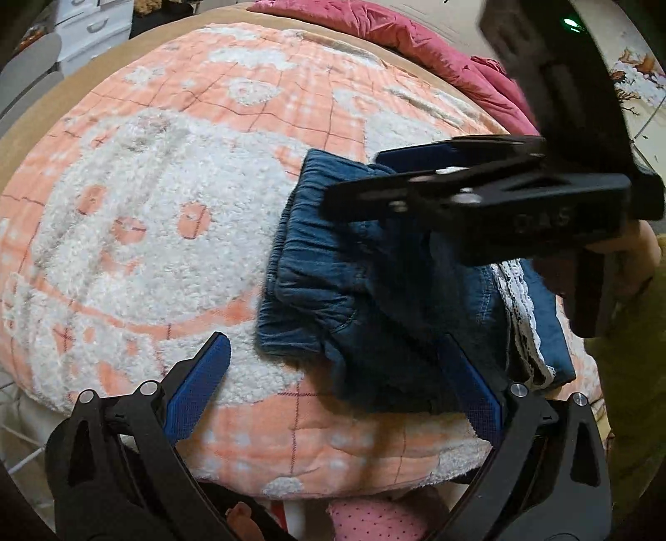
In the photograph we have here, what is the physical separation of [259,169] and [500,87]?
51.95 inches

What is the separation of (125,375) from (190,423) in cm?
6.5

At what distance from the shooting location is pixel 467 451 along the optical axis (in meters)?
0.141

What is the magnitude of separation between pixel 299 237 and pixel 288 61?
366 mm

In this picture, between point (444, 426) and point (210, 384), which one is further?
point (444, 426)

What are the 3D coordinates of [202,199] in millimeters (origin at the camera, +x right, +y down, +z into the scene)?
(-85, -43, 148)

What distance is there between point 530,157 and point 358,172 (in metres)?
0.090

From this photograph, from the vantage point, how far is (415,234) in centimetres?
12.9

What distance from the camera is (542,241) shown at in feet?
0.203

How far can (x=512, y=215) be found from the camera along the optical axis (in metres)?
0.062

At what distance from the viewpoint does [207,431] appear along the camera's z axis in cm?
9.9

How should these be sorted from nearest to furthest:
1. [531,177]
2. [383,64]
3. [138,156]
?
[531,177] < [138,156] < [383,64]

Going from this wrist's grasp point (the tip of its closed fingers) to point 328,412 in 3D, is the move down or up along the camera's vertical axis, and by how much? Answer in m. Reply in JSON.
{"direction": "down", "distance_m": 0.046}

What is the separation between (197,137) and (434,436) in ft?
0.951

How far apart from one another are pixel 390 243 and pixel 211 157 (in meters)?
0.146

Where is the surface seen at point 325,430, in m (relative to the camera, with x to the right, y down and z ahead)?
(-0.004, 0.091, 0.120)

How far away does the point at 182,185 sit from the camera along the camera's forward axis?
0.483 feet

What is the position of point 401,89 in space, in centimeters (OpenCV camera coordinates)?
(13.8, -35.0, 40.9)

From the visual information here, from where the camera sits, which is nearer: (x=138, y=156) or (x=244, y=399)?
(x=244, y=399)

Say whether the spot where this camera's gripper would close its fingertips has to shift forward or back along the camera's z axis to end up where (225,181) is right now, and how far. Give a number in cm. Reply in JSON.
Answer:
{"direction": "forward", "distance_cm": 3.1}

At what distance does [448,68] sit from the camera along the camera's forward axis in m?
0.676

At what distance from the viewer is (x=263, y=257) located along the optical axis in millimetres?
147

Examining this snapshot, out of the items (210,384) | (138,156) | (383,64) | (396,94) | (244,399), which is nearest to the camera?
(210,384)

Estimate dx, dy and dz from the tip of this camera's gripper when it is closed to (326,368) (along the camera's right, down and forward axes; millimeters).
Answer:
(-3, 22, 2)

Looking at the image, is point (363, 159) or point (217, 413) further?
point (363, 159)

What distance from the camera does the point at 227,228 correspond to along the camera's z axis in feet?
0.480

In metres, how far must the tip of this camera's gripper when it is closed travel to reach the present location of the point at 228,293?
0.060
